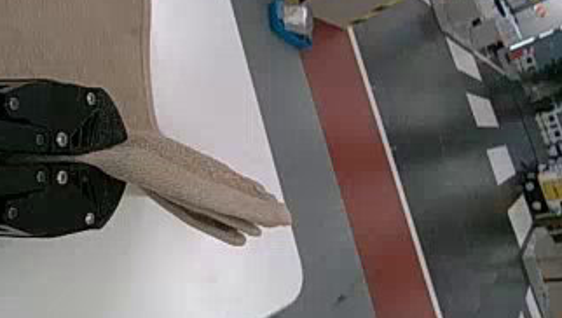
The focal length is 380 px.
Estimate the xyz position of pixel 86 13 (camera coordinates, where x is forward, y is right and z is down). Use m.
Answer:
(0.344, -0.185, -0.138)

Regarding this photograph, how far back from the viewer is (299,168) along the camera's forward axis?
1999mm

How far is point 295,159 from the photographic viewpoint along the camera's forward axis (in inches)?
78.76

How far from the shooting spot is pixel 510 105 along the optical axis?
10191mm

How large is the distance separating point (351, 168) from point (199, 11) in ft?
6.74

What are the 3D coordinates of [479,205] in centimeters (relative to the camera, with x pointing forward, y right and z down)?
(475.2, 239.2, 56.1)

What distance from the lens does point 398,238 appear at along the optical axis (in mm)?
2695

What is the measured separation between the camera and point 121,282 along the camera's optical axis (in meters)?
0.32

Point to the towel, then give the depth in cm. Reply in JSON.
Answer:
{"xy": [54, 27], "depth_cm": 31.8}

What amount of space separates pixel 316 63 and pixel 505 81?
33.635 feet

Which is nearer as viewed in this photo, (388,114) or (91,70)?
(91,70)

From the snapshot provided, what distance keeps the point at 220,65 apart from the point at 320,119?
73.35 inches

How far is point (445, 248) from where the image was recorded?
339.2cm

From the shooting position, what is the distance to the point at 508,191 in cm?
654.4

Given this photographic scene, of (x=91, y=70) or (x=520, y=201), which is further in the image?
(x=520, y=201)

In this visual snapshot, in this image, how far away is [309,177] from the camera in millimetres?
2052

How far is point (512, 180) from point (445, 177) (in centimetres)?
400.2

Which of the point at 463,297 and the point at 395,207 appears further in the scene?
the point at 463,297
